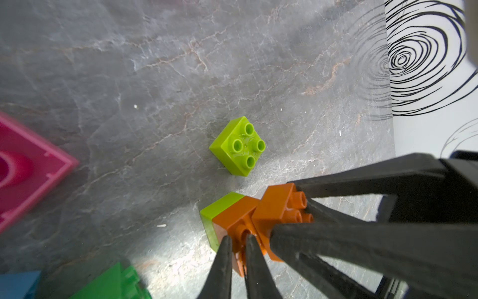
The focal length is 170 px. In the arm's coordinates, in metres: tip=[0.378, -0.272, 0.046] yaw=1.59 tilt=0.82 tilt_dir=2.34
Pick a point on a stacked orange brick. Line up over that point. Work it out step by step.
Stacked orange brick: at (233, 219)
Spot straight below the gripper: (216, 231)
Gap right in the picture ≈ 0.001 m
Gap up in the picture ≈ 0.012 m
Picture right, in the arm's axes = (cos(yaw), sin(yaw)) = (cos(1.59), sin(1.59)) = (-0.019, 1.000)
Picture up, in the arm's axes = (-sin(yaw), cos(yaw)) = (-1.000, -0.019)
Move = gap right × picture right + gap up × picture up = 0.001 × (-0.019, 1.000) + 0.012 × (-1.000, -0.019) = (-0.012, 0.001) m
New position = tip + move = (0.378, -0.272) + (-0.012, 0.001) = (0.366, -0.271) m
Length of the move = √((-0.012)² + 0.001²) = 0.012 m
Already lined up (within 0.02 m)? 0.012 < 0.02, so yes
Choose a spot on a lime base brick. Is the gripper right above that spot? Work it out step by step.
Lime base brick: at (219, 206)
Spot straight below the gripper: (216, 231)
Gap right in the picture ≈ 0.006 m
Gap up in the picture ≈ 0.014 m
Picture right, in the arm's axes = (cos(yaw), sin(yaw)) = (cos(1.59), sin(1.59)) = (-0.019, 1.000)
Picture up, in the arm's axes = (-sin(yaw), cos(yaw)) = (-1.000, -0.019)
Move = gap right × picture right + gap up × picture up = 0.006 × (-0.019, 1.000) + 0.014 × (-1.000, -0.019) = (-0.014, 0.006) m
New position = tip + move = (0.378, -0.272) + (-0.014, 0.006) = (0.364, -0.266) m
Length of the move = √((-0.014)² + 0.006²) = 0.015 m
Lined up (within 0.02 m)? 0.015 < 0.02, so yes
